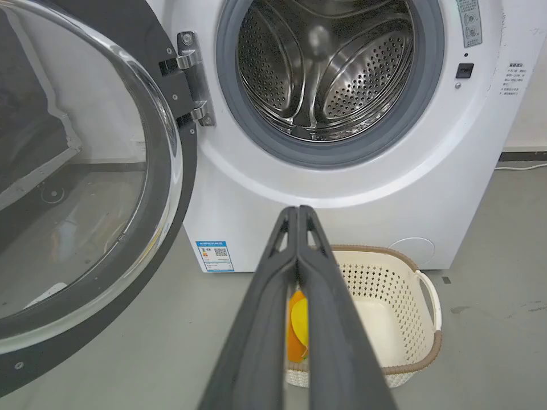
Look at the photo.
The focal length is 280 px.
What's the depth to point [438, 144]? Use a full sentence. The camera is separated from point [438, 144] by 45.3 cm.
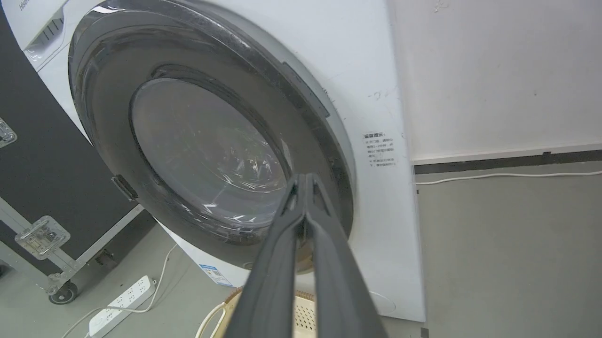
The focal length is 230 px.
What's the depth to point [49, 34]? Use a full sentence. The camera is separated from point [49, 34] by 34.2 cm.
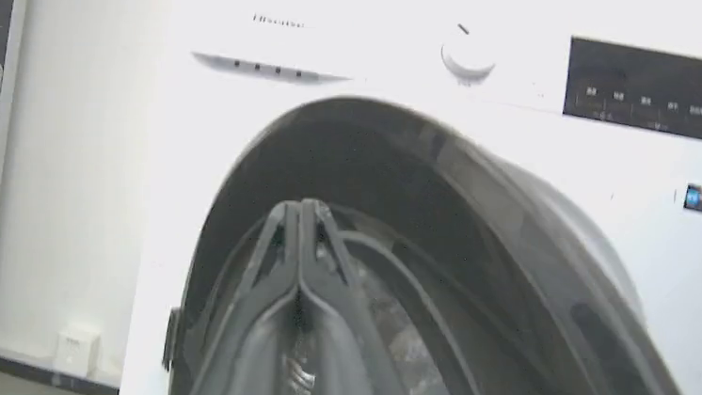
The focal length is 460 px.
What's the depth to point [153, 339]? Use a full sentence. The camera is separated from point [153, 339] by 47.6 cm.
